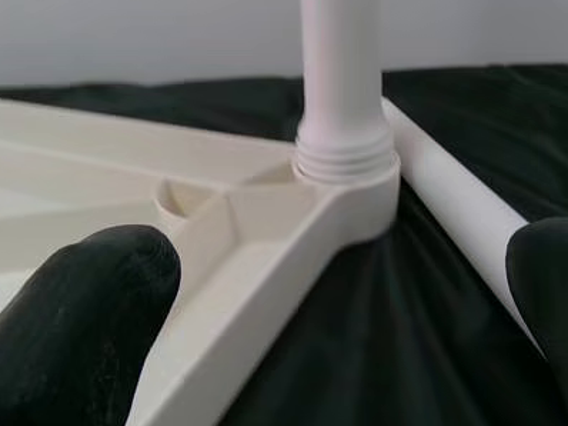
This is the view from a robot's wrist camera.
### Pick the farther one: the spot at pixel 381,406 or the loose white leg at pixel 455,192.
the loose white leg at pixel 455,192

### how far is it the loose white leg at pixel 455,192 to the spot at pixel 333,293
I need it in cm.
They're about 7.8 cm apart.

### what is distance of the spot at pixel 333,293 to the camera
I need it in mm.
Roughly 267 mm.

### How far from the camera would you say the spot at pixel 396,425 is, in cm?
Close to 20.1 cm.

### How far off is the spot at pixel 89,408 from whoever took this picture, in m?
Close to 0.069 m.

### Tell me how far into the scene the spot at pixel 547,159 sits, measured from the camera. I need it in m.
Depth: 0.366 m.

